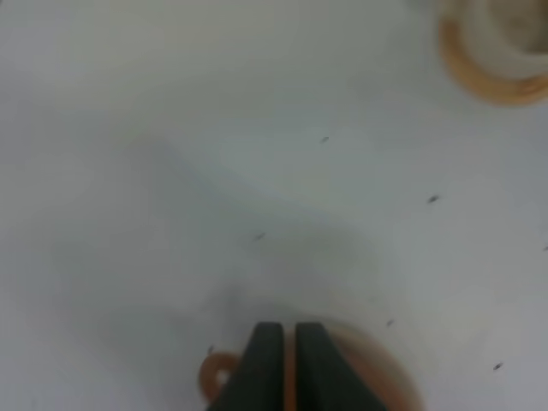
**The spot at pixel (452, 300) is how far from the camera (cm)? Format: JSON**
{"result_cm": 25.3}

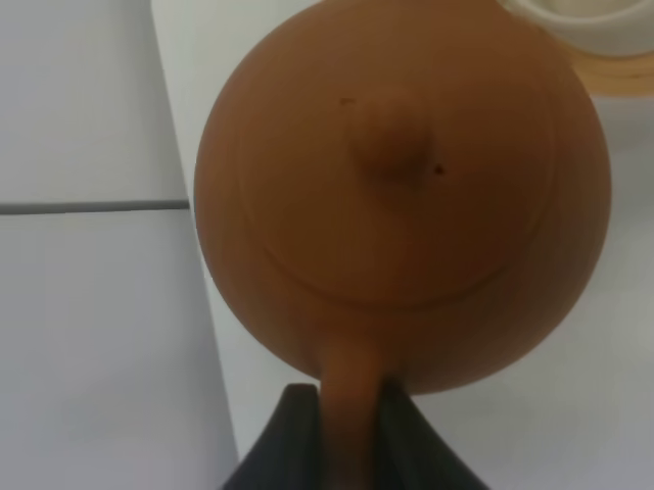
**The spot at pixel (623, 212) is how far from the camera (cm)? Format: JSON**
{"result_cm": 16.3}

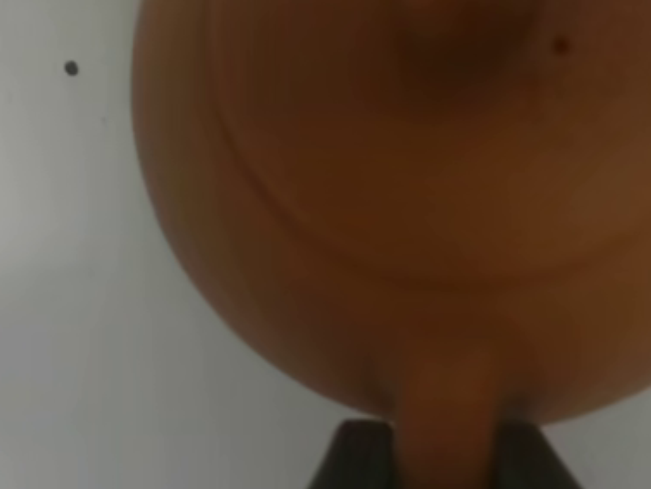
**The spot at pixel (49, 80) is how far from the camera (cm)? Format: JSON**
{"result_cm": 18.4}

